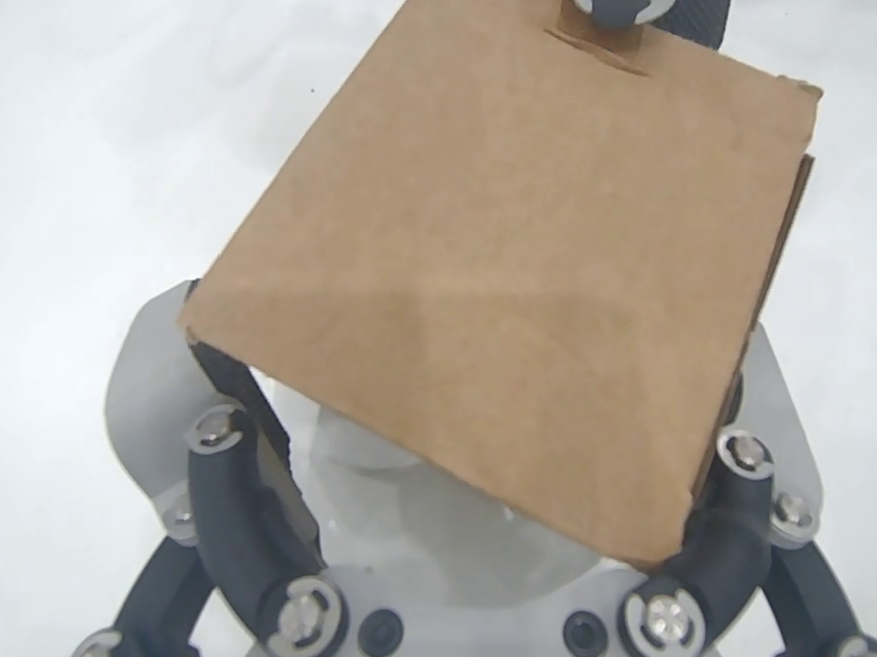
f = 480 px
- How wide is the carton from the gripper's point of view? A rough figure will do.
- 0.08 m
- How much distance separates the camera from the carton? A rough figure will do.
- 0.08 m
